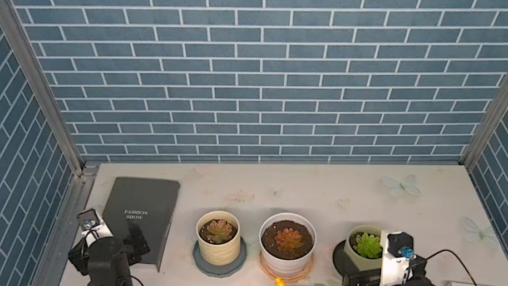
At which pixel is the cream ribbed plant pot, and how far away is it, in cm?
(218, 231), 96.9 cm
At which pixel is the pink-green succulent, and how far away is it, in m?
(215, 231), 0.971 m
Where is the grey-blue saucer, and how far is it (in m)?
(217, 271), 0.991 m
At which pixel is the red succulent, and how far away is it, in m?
(290, 239), 0.935 m
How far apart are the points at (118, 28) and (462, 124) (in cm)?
94.9
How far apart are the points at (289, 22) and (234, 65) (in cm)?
17.1
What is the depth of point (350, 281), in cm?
66.0
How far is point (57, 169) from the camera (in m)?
1.168
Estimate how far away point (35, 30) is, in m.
0.945
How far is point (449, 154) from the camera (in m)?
1.266
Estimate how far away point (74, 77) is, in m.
1.041
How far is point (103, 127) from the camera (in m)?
1.168
